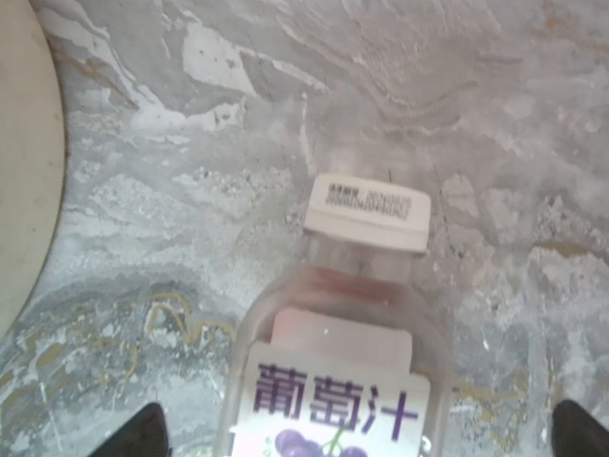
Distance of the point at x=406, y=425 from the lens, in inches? about 4.4 inches
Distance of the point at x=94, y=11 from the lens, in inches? about 6.7 inches
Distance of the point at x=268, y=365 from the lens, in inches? about 4.6 inches
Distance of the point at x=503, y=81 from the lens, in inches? about 5.5 inches
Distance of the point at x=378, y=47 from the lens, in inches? about 5.9 inches
